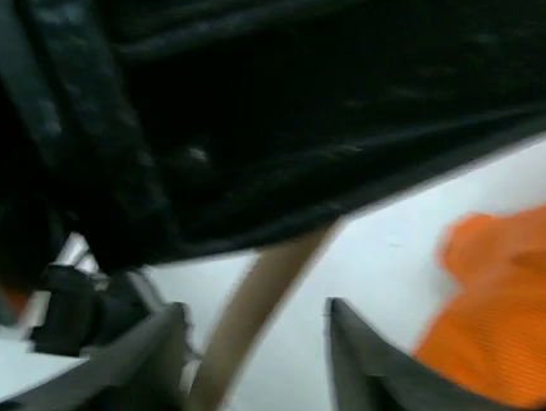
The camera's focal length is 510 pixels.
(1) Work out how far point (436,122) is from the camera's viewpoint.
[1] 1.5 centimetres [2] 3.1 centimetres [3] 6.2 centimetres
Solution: 3
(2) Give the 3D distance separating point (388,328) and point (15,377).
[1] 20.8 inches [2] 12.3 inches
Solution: 1
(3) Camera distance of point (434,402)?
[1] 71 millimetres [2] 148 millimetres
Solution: 1
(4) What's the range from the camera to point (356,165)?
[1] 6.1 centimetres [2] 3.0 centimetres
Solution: 1
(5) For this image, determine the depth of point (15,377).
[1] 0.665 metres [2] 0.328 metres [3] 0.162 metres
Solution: 1
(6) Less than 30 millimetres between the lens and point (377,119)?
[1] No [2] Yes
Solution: 1
